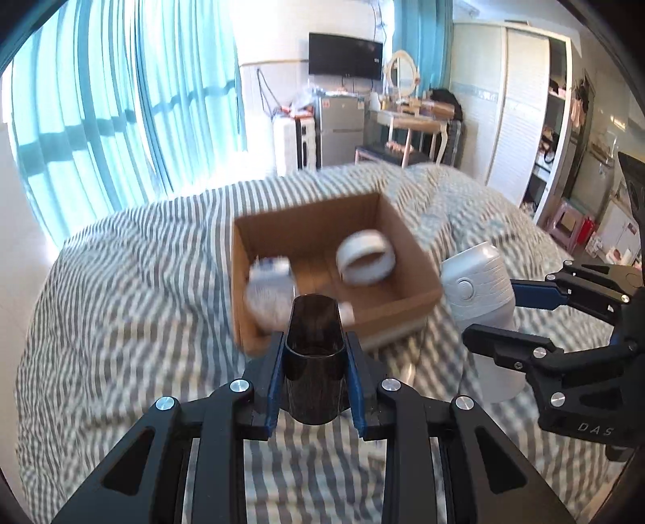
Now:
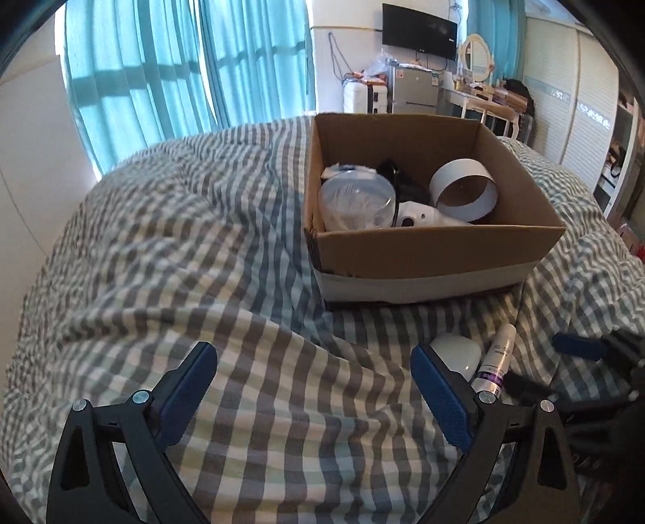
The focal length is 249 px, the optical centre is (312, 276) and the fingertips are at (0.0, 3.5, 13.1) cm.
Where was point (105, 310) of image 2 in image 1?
[119, 406]
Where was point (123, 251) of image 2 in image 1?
[112, 355]
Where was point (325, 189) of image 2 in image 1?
[248, 289]
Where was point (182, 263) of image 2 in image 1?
[159, 362]
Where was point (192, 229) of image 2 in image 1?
[158, 331]
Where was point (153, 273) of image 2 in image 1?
[143, 375]
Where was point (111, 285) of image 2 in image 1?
[112, 384]
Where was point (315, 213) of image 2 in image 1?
[241, 314]
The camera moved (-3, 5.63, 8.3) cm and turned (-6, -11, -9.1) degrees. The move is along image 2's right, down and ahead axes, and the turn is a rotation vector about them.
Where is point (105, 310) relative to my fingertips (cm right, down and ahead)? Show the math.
Match in image 1: (119, 406)
Lens distortion: too large to triangulate
Estimated depth ~ 12.4 cm
Right of the camera ~ -14.1 cm
Down from the camera ~ 2.4 cm
From the fingertips = (right, down, depth) - fingertips = (-14.1, 2.4, 12.4) - (0.0, 3.5, 13.1) = (-14.1, -1.1, -0.7) cm
Between the fingers? no
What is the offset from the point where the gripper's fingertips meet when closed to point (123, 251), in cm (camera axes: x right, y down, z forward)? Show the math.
Match in image 1: (112, 355)
Lens distortion: too large to triangulate
Estimated depth ~ 17.4 cm
Right of the camera ~ -16.9 cm
Down from the camera ~ -2.2 cm
From the fingertips = (right, down, depth) - fingertips = (-16.9, -2.2, 17.4) - (0.0, 3.5, 13.1) = (-16.9, -5.7, 4.3) cm
Between the fingers? no
